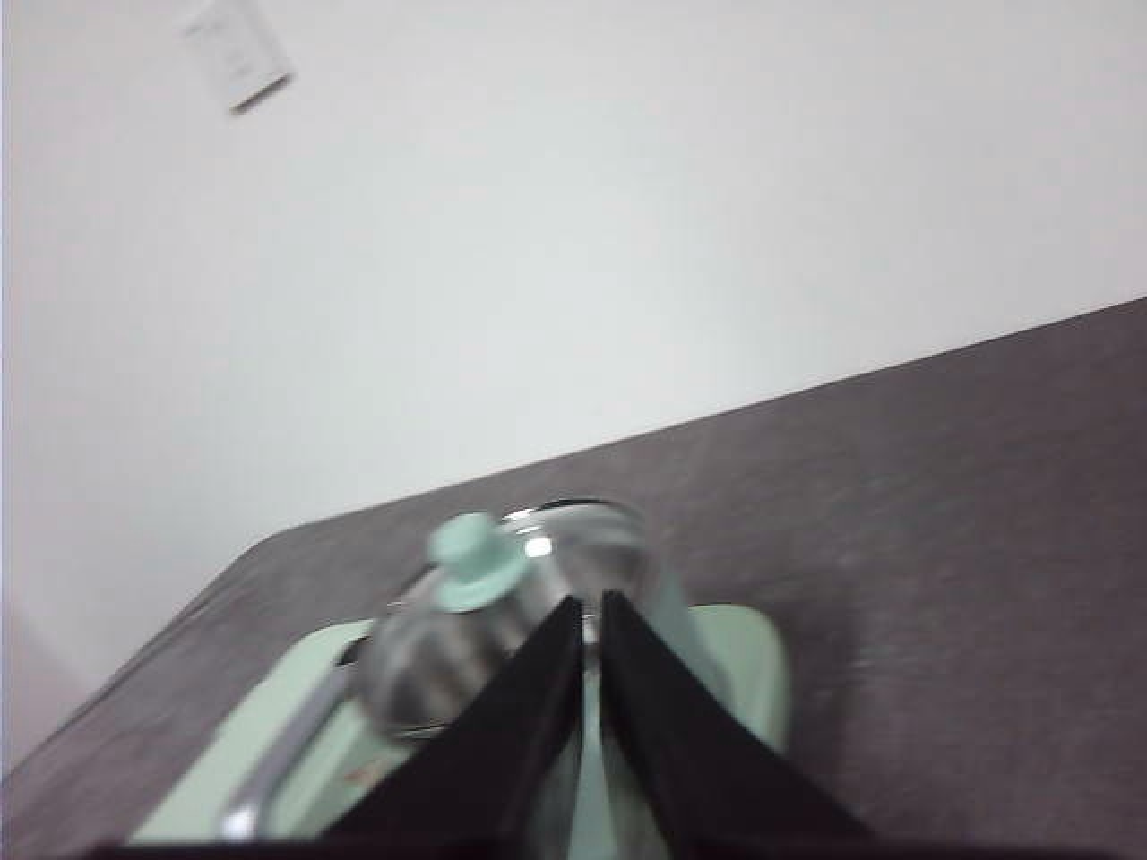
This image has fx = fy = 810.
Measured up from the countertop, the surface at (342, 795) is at 0.088 metres.
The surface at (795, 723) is 0.000 metres above the countertop.
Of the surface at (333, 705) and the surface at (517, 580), the surface at (333, 705) is lower.
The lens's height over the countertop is 0.327 metres.
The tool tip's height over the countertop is 0.259 metres.
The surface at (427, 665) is 0.126 metres above the countertop.
